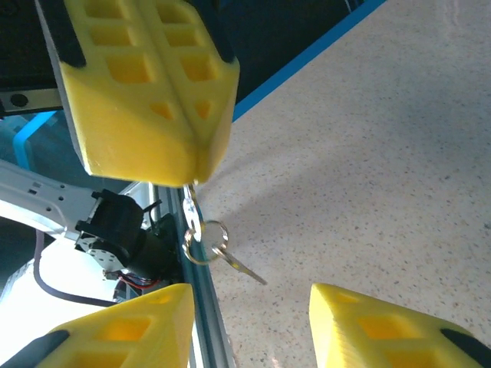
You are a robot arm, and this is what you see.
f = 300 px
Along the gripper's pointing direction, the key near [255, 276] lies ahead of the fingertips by 21 cm.
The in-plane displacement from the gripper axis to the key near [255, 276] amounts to 1 cm to the right and 18 cm down.
